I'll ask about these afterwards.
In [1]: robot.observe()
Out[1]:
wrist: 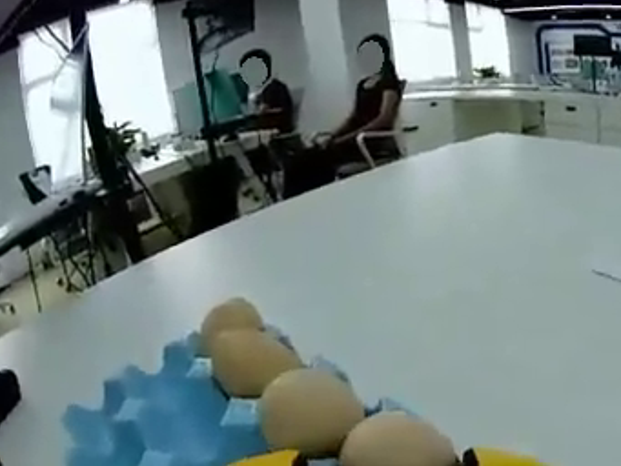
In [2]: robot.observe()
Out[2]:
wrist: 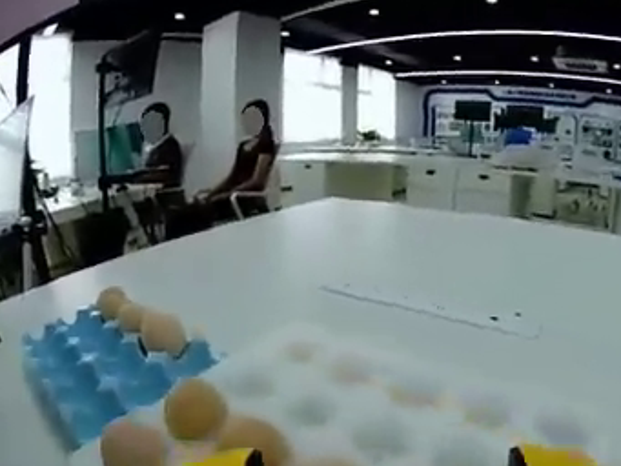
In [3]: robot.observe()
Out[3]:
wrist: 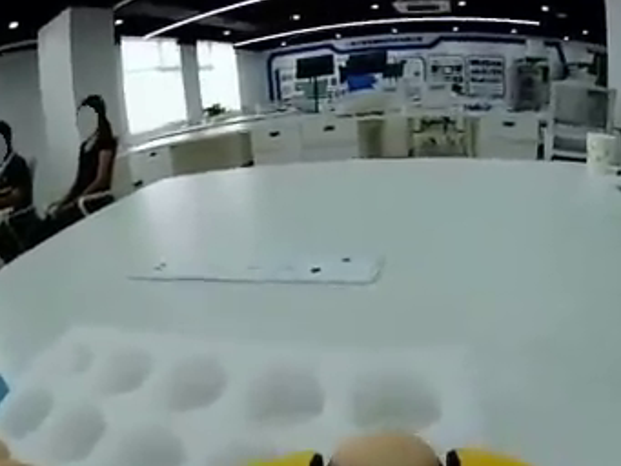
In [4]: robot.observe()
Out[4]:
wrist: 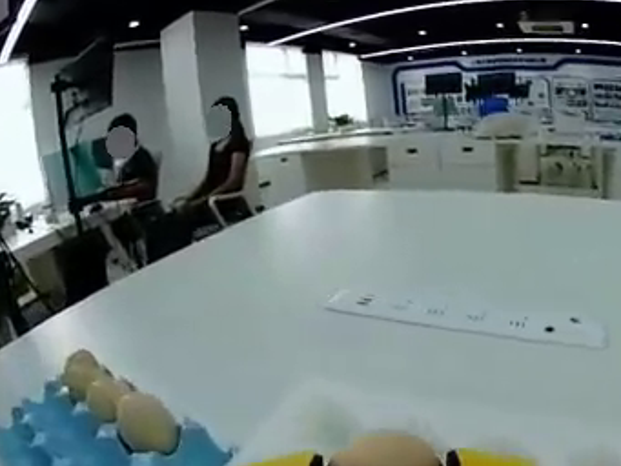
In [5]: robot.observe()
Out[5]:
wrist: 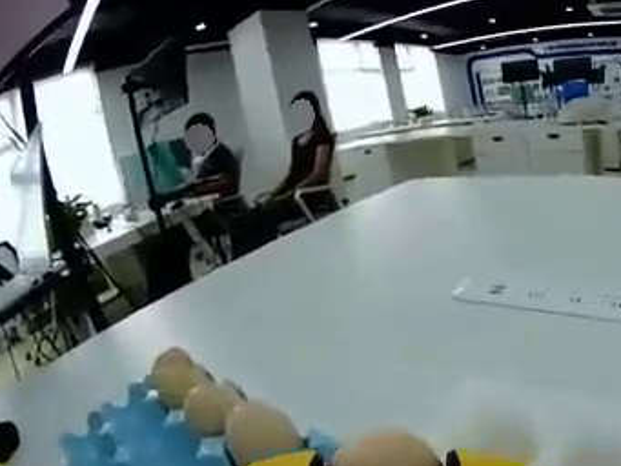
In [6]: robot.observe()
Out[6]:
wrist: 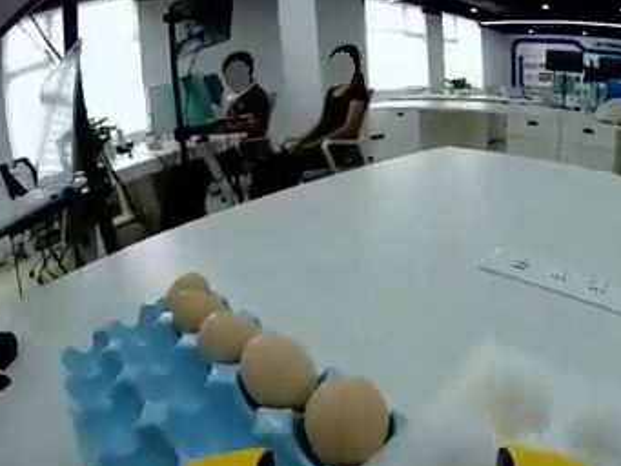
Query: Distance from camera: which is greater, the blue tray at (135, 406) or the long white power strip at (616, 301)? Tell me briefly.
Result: The long white power strip is the more distant one.
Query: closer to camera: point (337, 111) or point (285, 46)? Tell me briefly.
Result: Should be point (337, 111).
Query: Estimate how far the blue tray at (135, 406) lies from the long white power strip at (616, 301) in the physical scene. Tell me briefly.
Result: Roughly 0.39 m.
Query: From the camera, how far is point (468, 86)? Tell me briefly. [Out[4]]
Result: That's 5.14 m.
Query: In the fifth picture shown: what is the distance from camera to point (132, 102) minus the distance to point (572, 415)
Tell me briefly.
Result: Depth difference is 1.53 m.
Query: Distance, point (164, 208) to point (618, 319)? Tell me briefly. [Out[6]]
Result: 2.47 m or so.
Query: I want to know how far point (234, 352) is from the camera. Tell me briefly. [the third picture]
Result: 0.22 m, roughly.
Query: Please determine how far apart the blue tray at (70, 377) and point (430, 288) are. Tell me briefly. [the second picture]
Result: Roughly 0.44 m.
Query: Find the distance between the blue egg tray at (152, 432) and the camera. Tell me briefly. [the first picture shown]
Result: Approximately 0.16 m.
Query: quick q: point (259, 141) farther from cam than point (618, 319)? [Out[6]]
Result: Yes
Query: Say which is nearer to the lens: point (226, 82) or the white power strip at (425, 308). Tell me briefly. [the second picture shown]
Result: The white power strip at (425, 308).
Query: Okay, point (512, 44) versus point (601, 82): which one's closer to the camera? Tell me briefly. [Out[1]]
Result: Point (601, 82) is closest.
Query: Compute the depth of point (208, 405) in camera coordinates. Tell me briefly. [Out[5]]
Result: Approximately 0.21 m.
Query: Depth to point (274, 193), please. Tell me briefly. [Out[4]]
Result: It's about 3.54 m away.
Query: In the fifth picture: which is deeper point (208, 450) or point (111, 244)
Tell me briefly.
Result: It's point (111, 244).
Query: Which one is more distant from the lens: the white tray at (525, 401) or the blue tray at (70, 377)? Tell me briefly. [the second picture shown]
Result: That would be the blue tray.
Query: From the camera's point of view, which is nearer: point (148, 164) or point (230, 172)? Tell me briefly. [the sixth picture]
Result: I'd say point (148, 164).
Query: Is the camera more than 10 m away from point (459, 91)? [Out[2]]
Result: No
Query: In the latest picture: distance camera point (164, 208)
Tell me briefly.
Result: The depth is 2.39 m.
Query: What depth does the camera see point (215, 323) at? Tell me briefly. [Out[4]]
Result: Looks like 0.45 m.
